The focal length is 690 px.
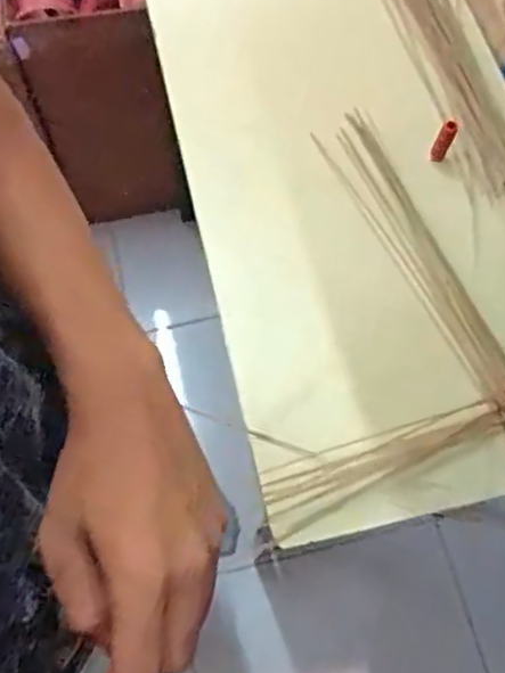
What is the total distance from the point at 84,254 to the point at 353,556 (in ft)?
4.02

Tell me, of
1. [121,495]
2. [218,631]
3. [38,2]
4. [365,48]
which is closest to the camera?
[121,495]

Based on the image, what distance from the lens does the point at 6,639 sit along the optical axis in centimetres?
35.9

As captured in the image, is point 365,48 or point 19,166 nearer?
point 19,166

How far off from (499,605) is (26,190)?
1.31 meters

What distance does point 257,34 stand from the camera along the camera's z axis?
898mm

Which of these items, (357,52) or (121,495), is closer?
(121,495)

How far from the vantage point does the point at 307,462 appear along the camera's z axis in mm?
641

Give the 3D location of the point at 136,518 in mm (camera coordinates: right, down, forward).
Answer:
(-52, 81, 315)

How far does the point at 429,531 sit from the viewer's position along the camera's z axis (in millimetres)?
1434

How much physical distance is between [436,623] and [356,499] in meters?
0.91

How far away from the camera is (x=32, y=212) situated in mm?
375

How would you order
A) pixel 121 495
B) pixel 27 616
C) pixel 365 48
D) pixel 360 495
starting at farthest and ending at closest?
pixel 365 48 > pixel 360 495 > pixel 27 616 > pixel 121 495

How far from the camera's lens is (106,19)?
1.03m

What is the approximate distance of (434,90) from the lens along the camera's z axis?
0.82m

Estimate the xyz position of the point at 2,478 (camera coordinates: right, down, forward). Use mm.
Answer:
(-115, 65, 319)

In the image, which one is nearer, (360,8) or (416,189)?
(416,189)

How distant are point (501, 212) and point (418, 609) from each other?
957mm

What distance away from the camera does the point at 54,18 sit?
103.7cm

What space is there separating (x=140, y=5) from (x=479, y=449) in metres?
0.84

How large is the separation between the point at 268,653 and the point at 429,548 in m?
0.39

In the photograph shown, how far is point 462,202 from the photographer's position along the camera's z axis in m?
0.75

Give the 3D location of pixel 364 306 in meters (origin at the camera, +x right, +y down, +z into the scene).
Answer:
(0.136, -0.037, 0.840)
